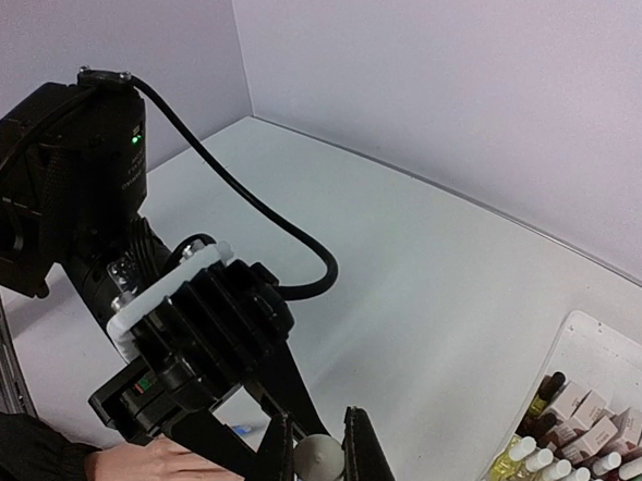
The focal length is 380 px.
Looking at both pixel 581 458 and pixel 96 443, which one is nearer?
pixel 581 458

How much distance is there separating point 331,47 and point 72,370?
2.256ft

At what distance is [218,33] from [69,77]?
1.172 ft

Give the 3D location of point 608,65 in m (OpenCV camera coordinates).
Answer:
(0.360, -0.218, 0.337)

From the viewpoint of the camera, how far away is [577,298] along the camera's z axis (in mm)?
434

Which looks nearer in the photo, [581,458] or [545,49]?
[581,458]

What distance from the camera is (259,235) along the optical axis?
0.581m

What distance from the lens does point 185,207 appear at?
656 mm

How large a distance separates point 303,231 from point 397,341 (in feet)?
0.767

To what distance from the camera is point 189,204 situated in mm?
661

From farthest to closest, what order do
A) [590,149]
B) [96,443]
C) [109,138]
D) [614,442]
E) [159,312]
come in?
[590,149] → [96,443] → [614,442] → [109,138] → [159,312]

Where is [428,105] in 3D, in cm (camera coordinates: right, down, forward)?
(17.9, -22.4, 57.6)

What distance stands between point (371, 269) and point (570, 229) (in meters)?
0.337

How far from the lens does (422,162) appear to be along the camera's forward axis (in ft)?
2.165

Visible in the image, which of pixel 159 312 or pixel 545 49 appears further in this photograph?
pixel 545 49

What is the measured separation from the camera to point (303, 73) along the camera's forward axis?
28.66 inches

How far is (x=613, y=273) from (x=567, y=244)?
9.8 cm

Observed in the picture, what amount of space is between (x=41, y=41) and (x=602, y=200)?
3.132 ft

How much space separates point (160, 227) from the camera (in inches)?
24.35

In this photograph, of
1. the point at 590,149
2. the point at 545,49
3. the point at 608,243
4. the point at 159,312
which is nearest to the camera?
the point at 159,312

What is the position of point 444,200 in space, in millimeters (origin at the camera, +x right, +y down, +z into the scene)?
(206, -67, 603)

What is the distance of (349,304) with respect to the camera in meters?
0.473

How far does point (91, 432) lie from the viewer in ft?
1.169
